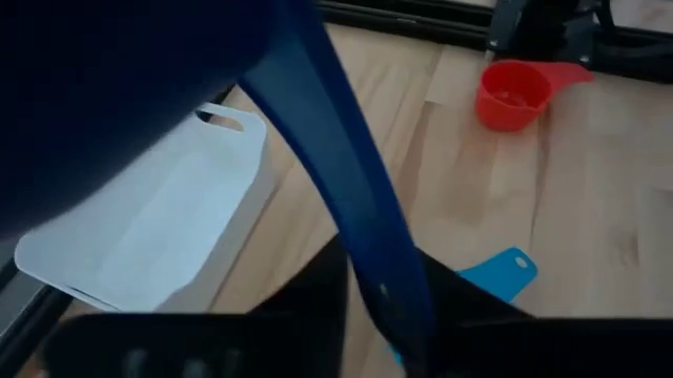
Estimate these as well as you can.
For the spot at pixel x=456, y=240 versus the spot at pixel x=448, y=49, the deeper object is the spot at pixel x=448, y=49.
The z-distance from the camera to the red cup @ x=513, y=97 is 39 centimeters.
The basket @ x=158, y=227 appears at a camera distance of 34 centimeters.
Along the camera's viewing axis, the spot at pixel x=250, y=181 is 31 centimeters out.
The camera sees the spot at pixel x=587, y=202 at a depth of 33 centimeters.
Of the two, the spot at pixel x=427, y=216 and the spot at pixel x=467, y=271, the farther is the spot at pixel x=427, y=216.
